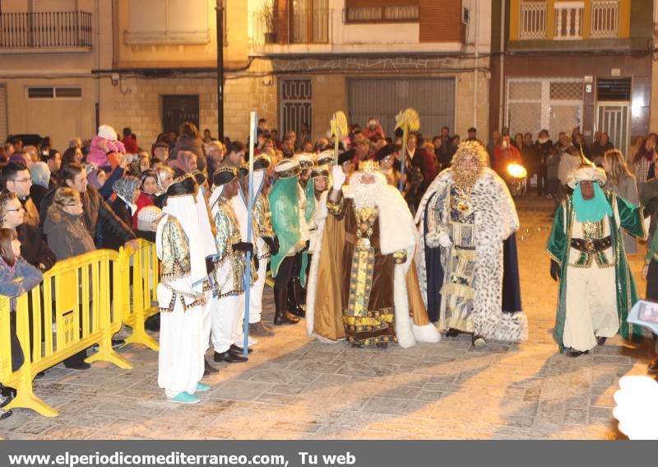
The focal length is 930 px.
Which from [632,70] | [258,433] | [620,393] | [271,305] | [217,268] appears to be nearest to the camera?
[620,393]

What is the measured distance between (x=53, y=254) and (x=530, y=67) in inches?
775

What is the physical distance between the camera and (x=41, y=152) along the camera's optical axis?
13828 millimetres

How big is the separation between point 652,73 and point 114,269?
63.6 ft

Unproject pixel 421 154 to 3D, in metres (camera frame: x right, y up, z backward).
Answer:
(1.59, 1.35, -15.85)

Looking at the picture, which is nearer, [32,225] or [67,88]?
[32,225]

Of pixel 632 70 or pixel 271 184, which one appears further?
pixel 632 70

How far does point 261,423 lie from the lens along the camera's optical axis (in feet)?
21.8

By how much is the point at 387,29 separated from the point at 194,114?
604 cm

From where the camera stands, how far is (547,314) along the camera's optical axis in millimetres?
10180

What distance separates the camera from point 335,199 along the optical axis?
343 inches

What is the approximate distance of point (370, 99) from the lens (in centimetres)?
2588

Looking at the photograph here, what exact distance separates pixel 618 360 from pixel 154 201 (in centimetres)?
462

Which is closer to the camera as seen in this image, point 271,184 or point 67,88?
point 271,184

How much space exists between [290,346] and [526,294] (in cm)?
363

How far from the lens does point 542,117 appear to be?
25156 millimetres

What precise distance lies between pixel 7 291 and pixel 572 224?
489cm

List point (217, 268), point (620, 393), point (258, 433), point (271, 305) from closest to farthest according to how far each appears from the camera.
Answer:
point (620, 393) → point (258, 433) → point (217, 268) → point (271, 305)

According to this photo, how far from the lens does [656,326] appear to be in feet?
10.2

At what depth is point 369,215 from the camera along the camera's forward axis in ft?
28.5

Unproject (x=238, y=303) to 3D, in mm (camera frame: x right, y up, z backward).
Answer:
(-805, -625, -8273)

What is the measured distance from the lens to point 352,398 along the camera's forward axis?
7.21 m

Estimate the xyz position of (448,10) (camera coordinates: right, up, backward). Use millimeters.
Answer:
(3181, 5924, -24594)
